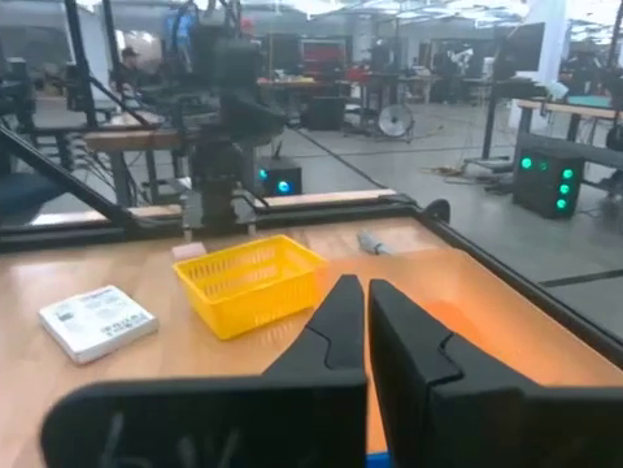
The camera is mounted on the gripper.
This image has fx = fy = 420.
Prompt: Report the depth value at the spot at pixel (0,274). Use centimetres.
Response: 60.9

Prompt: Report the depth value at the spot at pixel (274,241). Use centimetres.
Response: 57.2

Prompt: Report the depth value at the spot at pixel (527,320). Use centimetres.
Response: 43.5

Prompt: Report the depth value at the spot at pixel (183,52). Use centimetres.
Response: 55.5

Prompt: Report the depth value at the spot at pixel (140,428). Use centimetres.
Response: 3.6

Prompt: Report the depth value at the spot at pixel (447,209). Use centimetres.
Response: 77.9

